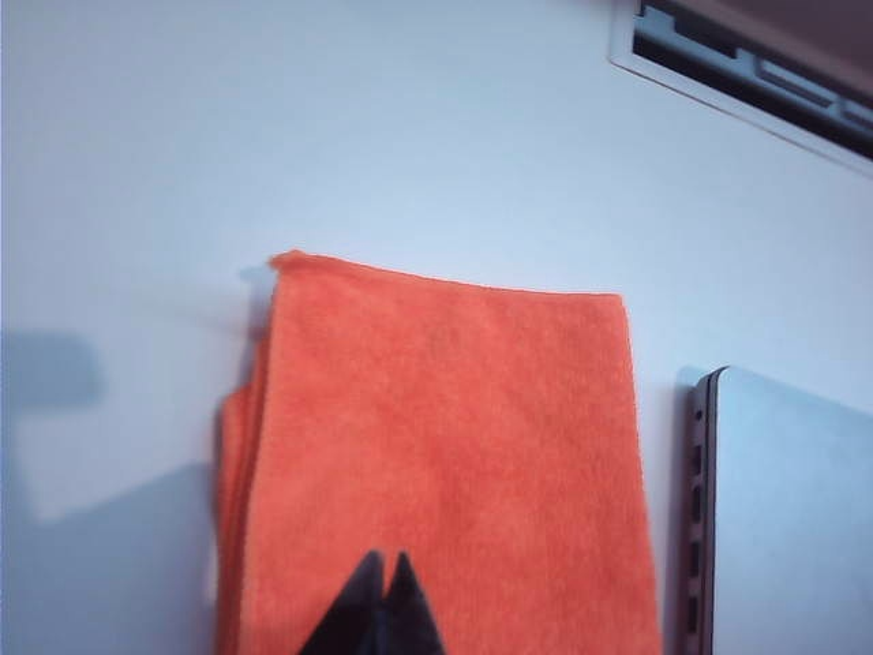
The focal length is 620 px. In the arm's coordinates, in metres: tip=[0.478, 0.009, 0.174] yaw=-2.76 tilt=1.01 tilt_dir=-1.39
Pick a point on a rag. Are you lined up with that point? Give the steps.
Rag: at (450, 452)
Going straight down, the gripper lands at: (300, 611)
Error right in the image ≈ 0.049 m
Error up in the image ≈ 0.056 m
Image right, in the arm's axes = (cos(yaw), sin(yaw)) = (cos(-2.76), sin(-2.76)) = (-0.928, -0.372)
Image up, in the arm's axes = (-sin(yaw), cos(yaw)) = (0.372, -0.928)
Move = error right * image right + error up * image up = 0.049 * (-0.928, -0.372) + 0.056 * (0.372, -0.928) = (-0.025, -0.070) m
Goal = tip + move = (0.478, 0.009) + (-0.025, -0.070) = (0.453, -0.061) m
Length of the move = sqrt((-0.025)^2 + (-0.070)^2) = 0.074 m
Lined up (within 0.02 m)? 0.074 >= 0.02, so no
